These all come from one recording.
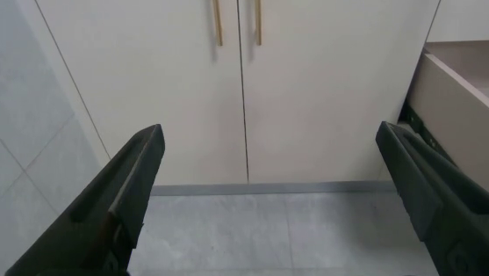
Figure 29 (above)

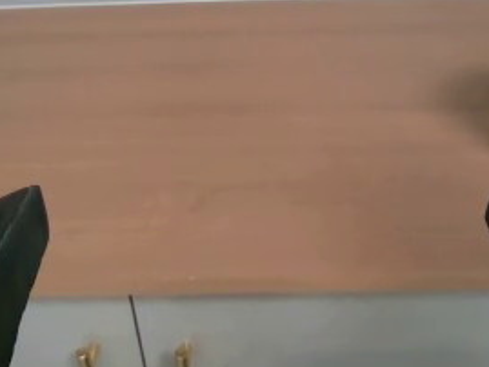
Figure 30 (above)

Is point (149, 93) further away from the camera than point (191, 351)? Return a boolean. True
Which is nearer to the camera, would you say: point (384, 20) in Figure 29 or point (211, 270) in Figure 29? Pretty sure it's point (384, 20) in Figure 29.
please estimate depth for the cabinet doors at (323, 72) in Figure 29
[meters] The camera is 0.673m from the cabinet doors at (323, 72) in Figure 29.
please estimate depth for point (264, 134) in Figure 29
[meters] About 0.808m.
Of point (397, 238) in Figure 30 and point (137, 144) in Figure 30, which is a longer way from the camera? It's point (137, 144) in Figure 30.
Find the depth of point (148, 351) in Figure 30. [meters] About 0.480m from the camera.
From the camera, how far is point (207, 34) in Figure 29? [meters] 0.622m, roughly.
